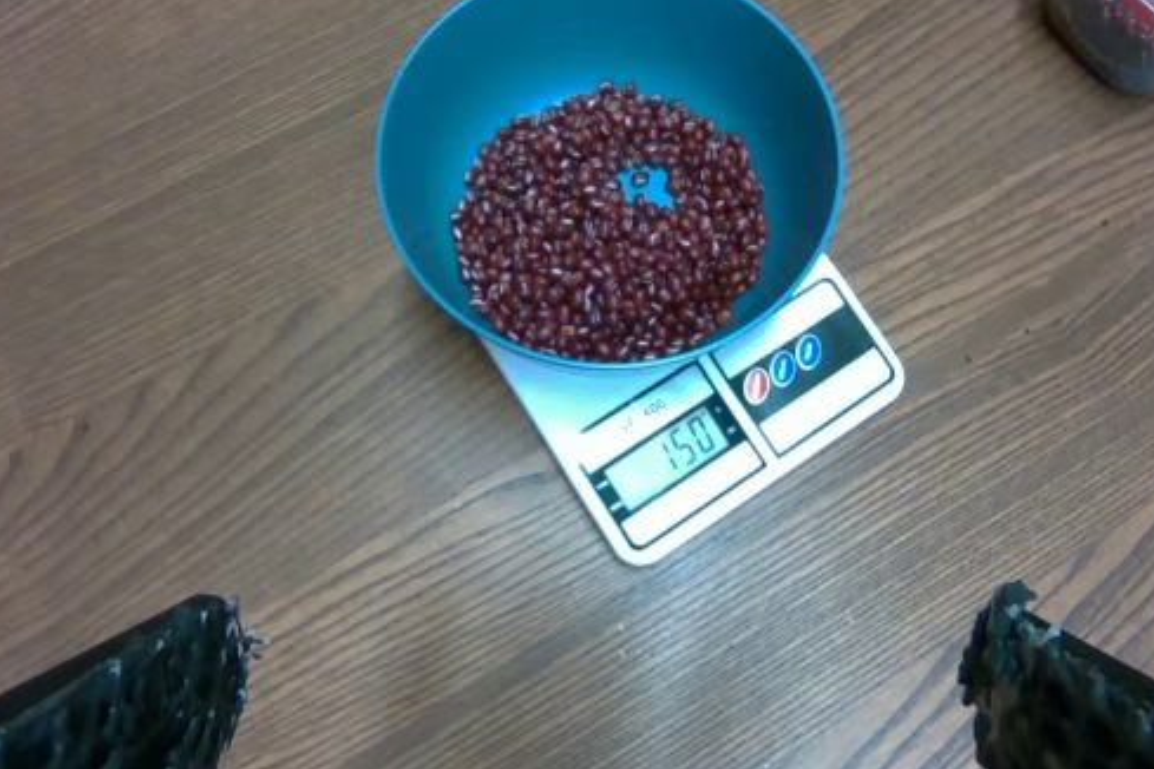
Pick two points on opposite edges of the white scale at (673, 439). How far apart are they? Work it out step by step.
Actual size ≈ 15.2 cm
Opposite edges: (560, 461), (846, 283)
Apparent size = √((846 − 560)² + (461 − 283)²) = 337 px
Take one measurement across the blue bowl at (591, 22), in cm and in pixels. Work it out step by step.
Actual size ≈ 16.9 cm
Opposite edges: (376, 163), (843, 163)
Apparent size = 843 − 376 = 467 px
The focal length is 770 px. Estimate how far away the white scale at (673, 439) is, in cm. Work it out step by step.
Depth = focal length × actual size ÷ apparent size = 770 × 15.2 ÷ 337 = 34.7 cm
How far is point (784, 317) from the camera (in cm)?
34.4
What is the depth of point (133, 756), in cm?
7.6
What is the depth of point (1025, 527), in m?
0.341
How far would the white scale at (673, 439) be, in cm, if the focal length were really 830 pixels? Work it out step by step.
Depth = focal length × actual size ÷ apparent size = 830 × 15.2 ÷ 337 = 37.4 cm
